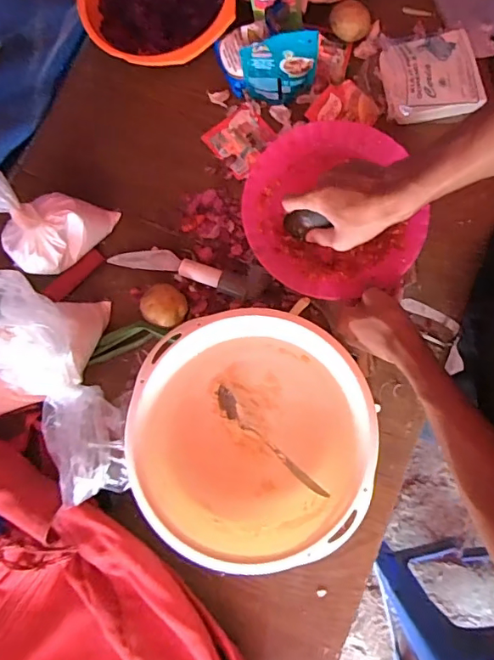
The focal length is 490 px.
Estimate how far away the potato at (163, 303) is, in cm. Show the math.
Edge pixels: (139, 307), (188, 307)
Physical span parallel to the image plane ≈ 5.8 cm
Span in the image = 188 - 139 = 49 px
Distance from the camera = focal length · physical span / span in the image = 490 · 5.8 / 49 = 58.0 cm
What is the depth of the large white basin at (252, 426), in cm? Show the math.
Edge pixels: (252, 309), (252, 576)
Physical span parallel to the image plane ≈ 28.8 cm
Span in the image = 576 - 309 = 267 px
Distance from the camera = focal length · physical span / span in the image = 490 · 28.8 / 267 = 52.9 cm
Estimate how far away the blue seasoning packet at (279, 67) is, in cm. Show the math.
Edge pixels: (240, 65), (317, 65)
Physical span parallel to the image plane ≈ 9.4 cm
Span in the image = 317 - 240 = 77 px
Distance from the camera = focal length · physical span / span in the image = 490 · 9.4 / 77 = 59.8 cm
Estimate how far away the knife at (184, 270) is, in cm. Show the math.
Edge pixels: (109, 257), (246, 292)
Physical span parallel to the image plane ≈ 17.3 cm
Span in the image = √((246 - 109)² + (292 - 257)²) = 141 px
Distance from the camera = focal length · physical span / span in the image = 490 · 17.3 / 141 = 60.1 cm
